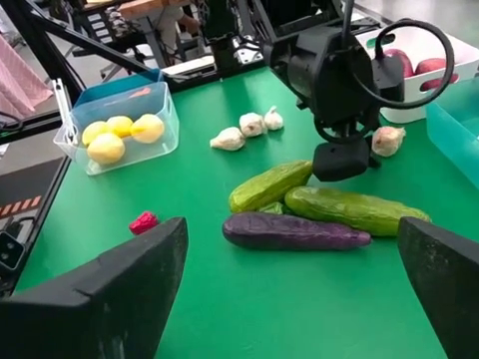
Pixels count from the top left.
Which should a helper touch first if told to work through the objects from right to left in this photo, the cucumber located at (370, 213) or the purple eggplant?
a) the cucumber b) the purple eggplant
a) the cucumber

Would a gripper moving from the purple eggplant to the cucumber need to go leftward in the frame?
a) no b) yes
a) no

